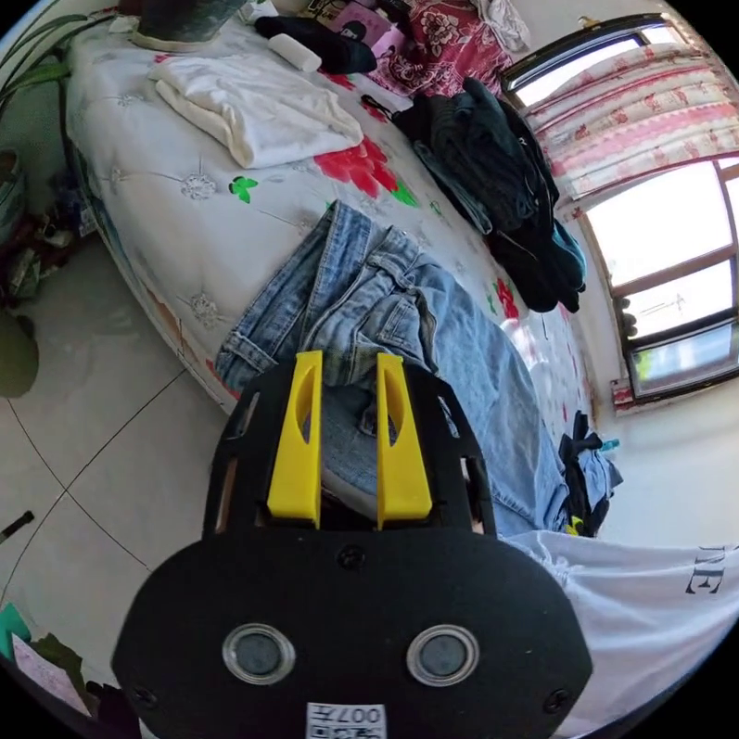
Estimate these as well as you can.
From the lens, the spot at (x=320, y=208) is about 24.9 centimeters away.
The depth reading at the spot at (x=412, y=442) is 8.1 centimeters.
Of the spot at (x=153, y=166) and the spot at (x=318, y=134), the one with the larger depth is the spot at (x=318, y=134).
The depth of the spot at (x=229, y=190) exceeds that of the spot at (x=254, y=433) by 9.9 centimeters.
